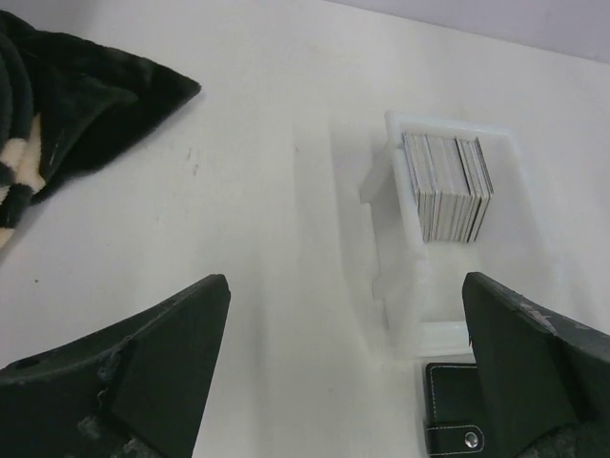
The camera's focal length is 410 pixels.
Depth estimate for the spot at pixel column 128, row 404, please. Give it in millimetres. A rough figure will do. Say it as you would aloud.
eighty-six millimetres

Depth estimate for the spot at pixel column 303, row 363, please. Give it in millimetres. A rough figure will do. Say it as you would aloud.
two hundred ninety-five millimetres

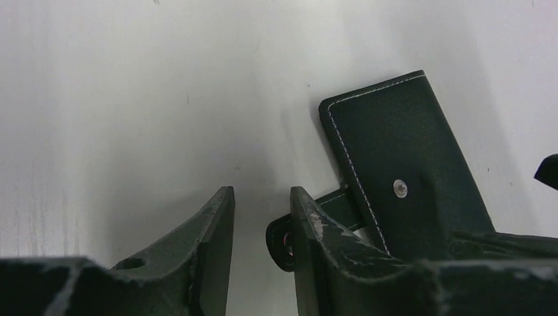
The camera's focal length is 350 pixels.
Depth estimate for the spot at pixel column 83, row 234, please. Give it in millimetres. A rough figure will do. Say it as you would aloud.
one hundred twenty-nine millimetres

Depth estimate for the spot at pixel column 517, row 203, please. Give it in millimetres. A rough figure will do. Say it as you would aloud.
two hundred thirty millimetres

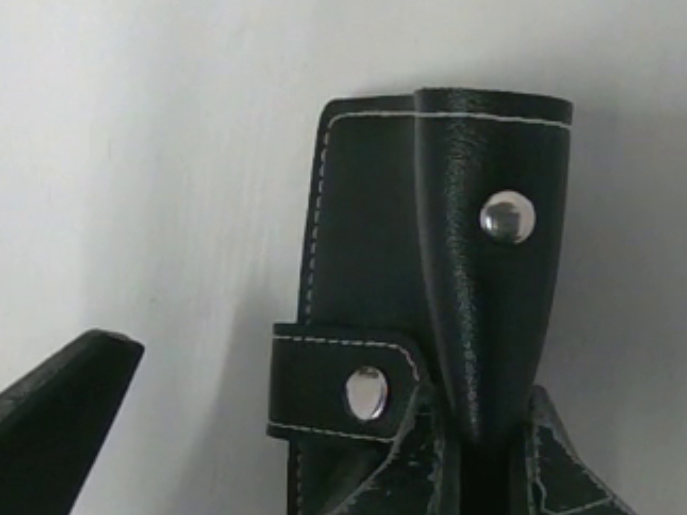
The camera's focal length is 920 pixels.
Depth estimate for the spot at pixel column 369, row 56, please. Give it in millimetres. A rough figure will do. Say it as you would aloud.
one hundred seventy-seven millimetres

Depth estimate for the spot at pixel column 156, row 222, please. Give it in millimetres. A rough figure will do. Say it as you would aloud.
two hundred sixteen millimetres

